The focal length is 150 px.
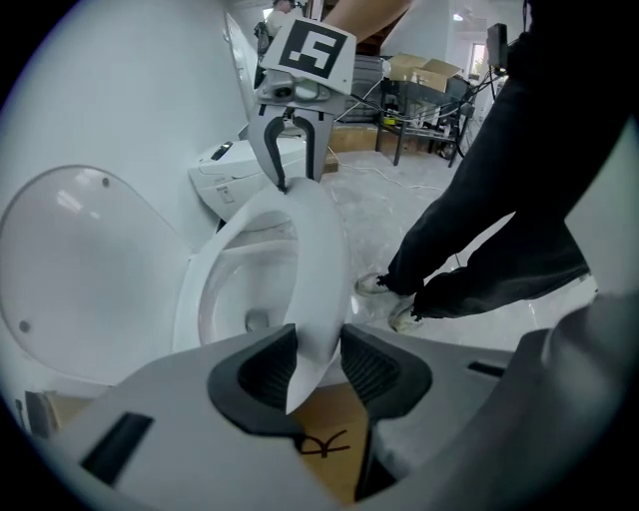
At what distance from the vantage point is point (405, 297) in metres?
0.651

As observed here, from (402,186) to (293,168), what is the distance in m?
0.961

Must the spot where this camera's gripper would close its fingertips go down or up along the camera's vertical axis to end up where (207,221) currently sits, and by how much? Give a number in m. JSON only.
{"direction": "up", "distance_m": 0.248}

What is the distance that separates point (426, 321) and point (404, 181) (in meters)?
1.162

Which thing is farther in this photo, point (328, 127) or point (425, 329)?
point (425, 329)

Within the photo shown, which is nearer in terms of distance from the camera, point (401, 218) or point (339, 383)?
point (339, 383)

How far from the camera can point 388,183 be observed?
114.3cm

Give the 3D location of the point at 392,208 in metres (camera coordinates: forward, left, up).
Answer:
(0.974, -0.528, 0.325)

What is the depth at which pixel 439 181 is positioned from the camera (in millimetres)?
1174

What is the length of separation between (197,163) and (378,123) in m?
1.789

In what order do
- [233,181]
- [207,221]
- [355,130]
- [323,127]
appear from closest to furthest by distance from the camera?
1. [323,127]
2. [233,181]
3. [207,221]
4. [355,130]

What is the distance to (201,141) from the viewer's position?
672 mm

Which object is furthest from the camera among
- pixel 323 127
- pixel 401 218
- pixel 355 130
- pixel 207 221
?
pixel 355 130

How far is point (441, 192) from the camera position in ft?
3.529

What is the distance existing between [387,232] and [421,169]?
3.664 ft

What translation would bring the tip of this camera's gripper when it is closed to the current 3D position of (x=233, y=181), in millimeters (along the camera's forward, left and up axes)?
(495, 400, 392)

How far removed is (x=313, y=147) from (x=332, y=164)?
1.237m

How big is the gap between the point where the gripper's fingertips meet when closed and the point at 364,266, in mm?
684

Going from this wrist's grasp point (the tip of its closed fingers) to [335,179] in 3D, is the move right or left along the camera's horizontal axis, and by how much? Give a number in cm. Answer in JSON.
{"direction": "right", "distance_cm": 14.5}

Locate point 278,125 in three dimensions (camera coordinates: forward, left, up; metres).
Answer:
(0.155, 0.051, 0.165)

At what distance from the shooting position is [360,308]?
25.53 inches

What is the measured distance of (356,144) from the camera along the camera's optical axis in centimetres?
147.1

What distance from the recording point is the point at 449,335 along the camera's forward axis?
52.0 cm

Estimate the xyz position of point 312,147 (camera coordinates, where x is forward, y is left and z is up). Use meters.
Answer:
(0.166, 0.007, 0.134)

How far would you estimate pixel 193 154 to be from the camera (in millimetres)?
614

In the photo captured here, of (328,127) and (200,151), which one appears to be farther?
(200,151)

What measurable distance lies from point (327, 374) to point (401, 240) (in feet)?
2.625
